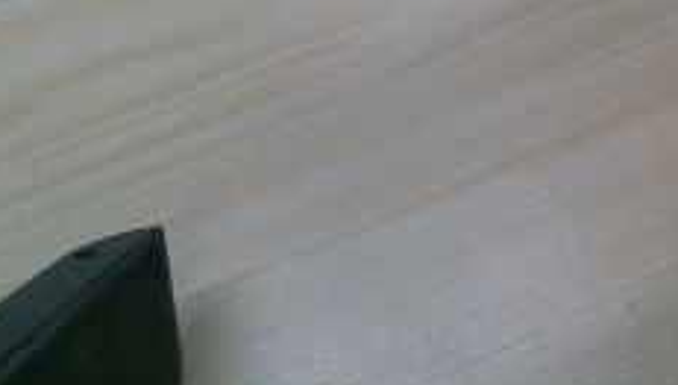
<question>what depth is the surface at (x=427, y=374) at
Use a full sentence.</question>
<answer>The surface at (x=427, y=374) lies at roughly 12.6 centimeters from the camera.</answer>
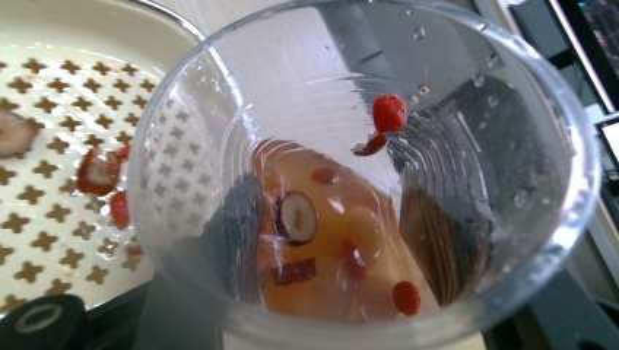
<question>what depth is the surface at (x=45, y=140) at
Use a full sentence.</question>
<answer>The surface at (x=45, y=140) lies at roughly 13.4 centimeters from the camera.</answer>
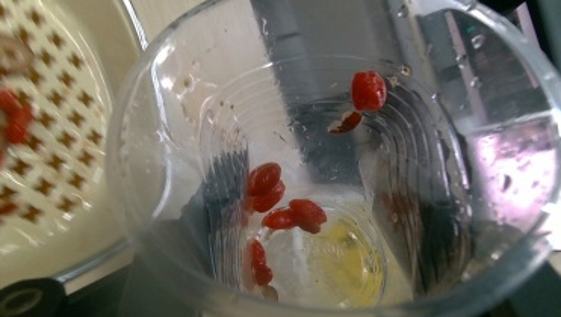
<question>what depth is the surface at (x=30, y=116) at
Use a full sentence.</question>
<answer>The surface at (x=30, y=116) lies at roughly 13.9 centimeters from the camera.</answer>
